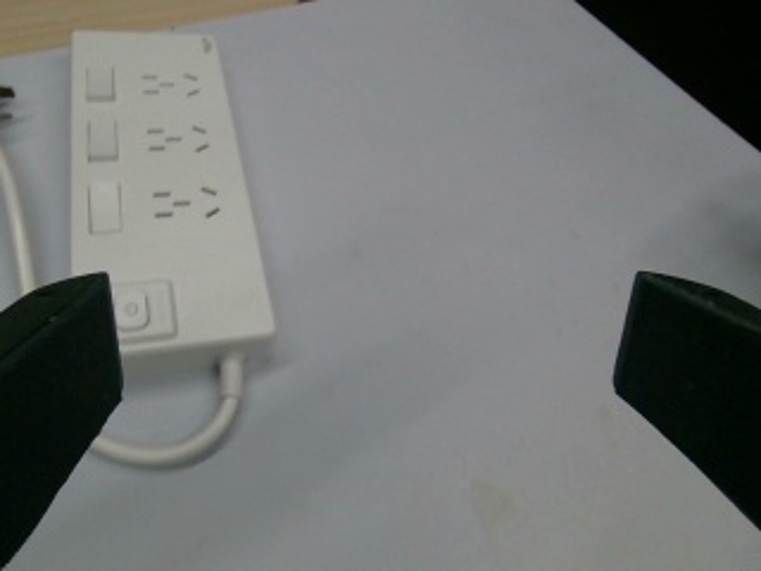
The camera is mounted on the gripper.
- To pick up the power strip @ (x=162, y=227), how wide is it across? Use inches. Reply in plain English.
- 3 in wide.
